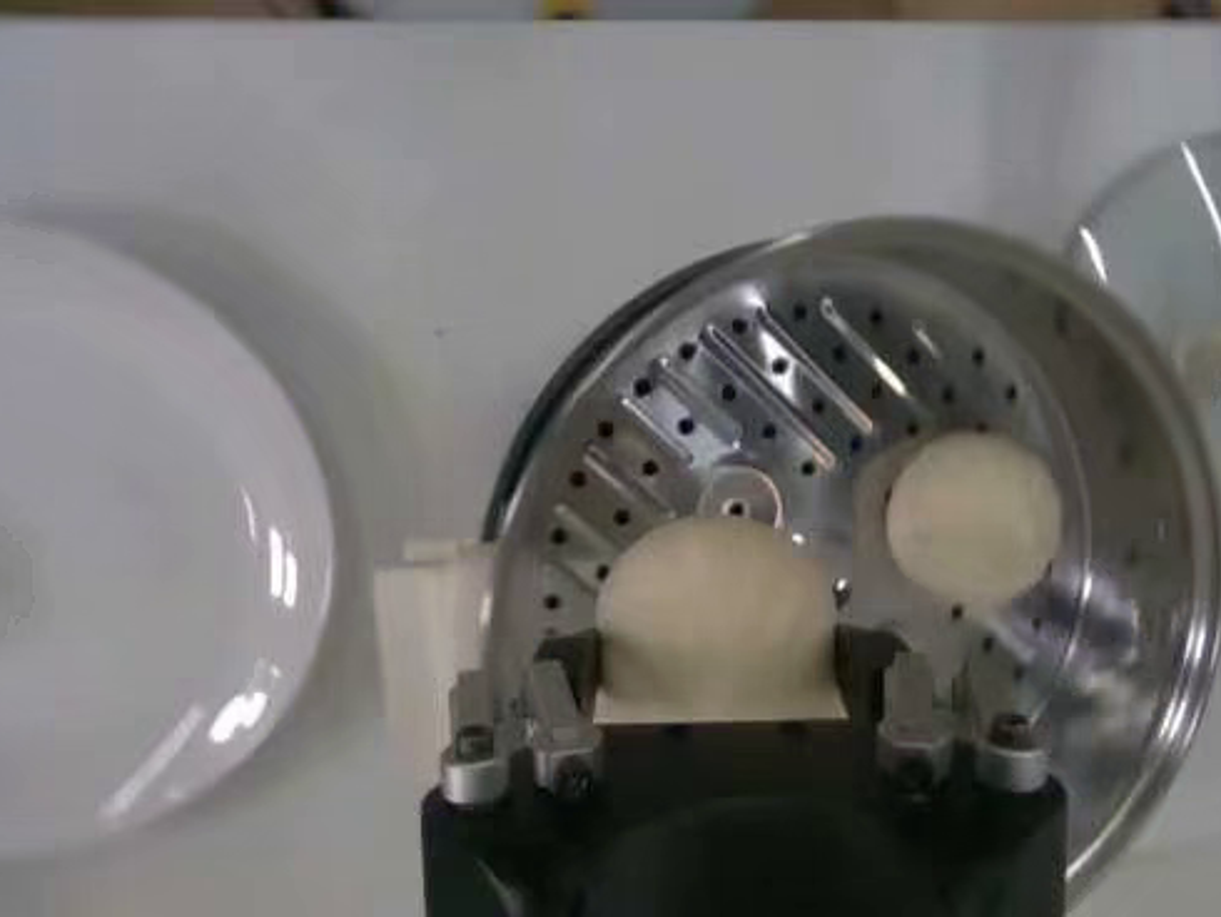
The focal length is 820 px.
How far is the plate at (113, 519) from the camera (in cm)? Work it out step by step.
True size ≈ 30.4 cm
Edges: (114, 255), (114, 833)
Apparent size = 833 - 255 = 578 px
Depth = focal length · true size / apparent size = 820 · 30.4 / 578 = 43.1 cm
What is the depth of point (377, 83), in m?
0.425
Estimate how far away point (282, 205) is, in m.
0.424
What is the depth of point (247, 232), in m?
0.423
